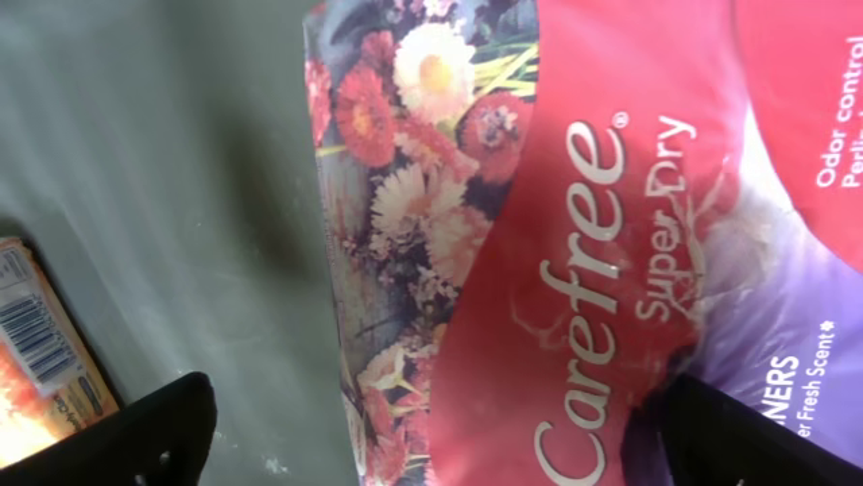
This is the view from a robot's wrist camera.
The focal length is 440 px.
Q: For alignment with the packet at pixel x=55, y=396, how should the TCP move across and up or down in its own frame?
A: Left by 12.0 centimetres, then down by 3.2 centimetres.
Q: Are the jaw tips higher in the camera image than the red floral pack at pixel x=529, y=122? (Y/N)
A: N.
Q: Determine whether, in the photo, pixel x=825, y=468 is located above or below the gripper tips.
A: Below.
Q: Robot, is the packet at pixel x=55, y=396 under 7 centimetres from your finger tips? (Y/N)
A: N.
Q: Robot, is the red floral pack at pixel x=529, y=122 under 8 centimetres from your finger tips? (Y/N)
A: Y.
